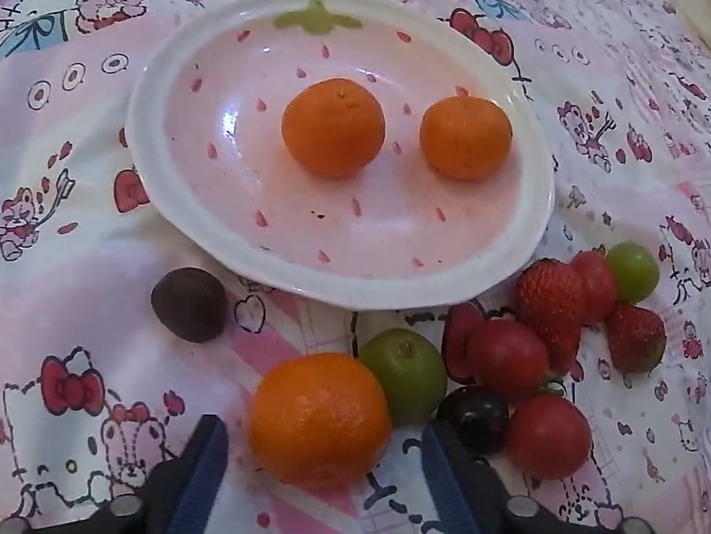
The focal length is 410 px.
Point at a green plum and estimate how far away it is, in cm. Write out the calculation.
Pixel: (404, 374)
Endpoints: (385, 331), (430, 414)
Size in pixels = sqrt((430 - 385)**2 + (414 - 331)**2) = 94 px
Physical size ~ 3.3 cm
Depth = focal length * physical size / size in pixels = 410 * 3.3 / 94 = 14.4 cm
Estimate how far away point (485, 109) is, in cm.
16.1
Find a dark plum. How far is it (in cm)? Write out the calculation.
Pixel: (189, 314)
Endpoints: (169, 329), (219, 279)
Size in pixels = sqrt((219 - 169)**2 + (329 - 279)**2) = 71 px
Physical size ~ 2.3 cm
Depth = focal length * physical size / size in pixels = 410 * 2.3 / 71 = 13.3 cm
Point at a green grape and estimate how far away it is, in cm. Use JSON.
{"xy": [632, 272], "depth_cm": 15.8}
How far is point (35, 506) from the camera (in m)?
0.107
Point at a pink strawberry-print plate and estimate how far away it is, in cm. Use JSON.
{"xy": [187, 113], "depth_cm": 16.4}
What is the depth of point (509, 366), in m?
0.140
